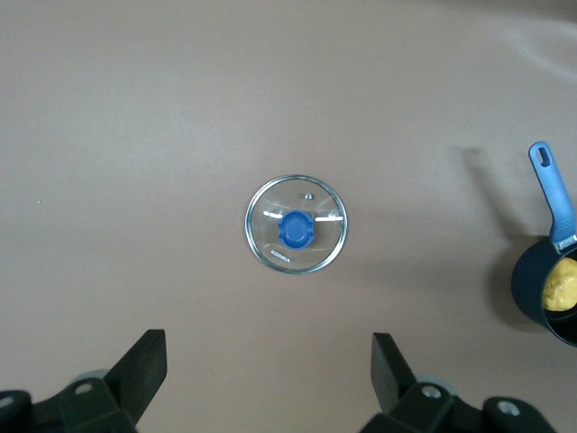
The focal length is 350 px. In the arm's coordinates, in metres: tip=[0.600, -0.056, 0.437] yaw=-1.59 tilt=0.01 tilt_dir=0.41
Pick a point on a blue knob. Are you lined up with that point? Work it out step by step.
Blue knob: pixel (295, 225)
Spot straight below the gripper: (286, 240)
Error right in the image ~ 0.015 m
Error up in the image ~ 0.023 m
Image right, in the arm's axes = (cos(yaw), sin(yaw)) = (cos(-1.59), sin(-1.59)) = (-0.019, -1.000)
Image up, in the arm's axes = (-sin(yaw), cos(yaw)) = (1.000, -0.019)
Move = error right * image right + error up * image up = 0.015 * (-0.019, -1.000) + 0.023 * (1.000, -0.019) = (0.023, -0.015) m
New position = tip + move = (0.600, -0.056) + (0.023, -0.015) = (0.623, -0.071) m
Distance to move = sqrt(0.023**2 + (-0.015)**2) = 0.027 m
Lined up (within 0.02 m)? 0.027 >= 0.02, so no
